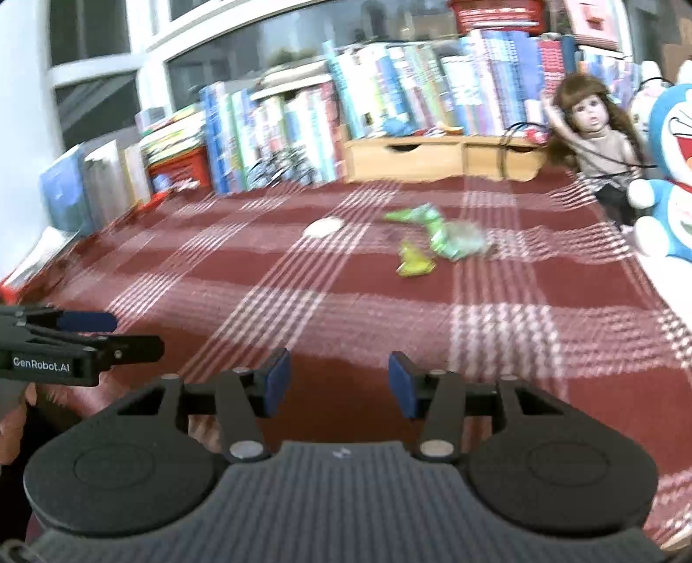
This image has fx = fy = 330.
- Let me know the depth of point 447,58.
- About 0.520 m from the camera.
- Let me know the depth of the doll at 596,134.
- About 0.385 m from the camera.
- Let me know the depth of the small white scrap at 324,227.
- About 0.452 m from the camera.
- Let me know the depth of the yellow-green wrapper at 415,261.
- About 0.319 m from the camera.
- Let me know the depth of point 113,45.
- About 0.700 m from the camera.
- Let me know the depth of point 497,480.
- About 0.044 m from the camera.
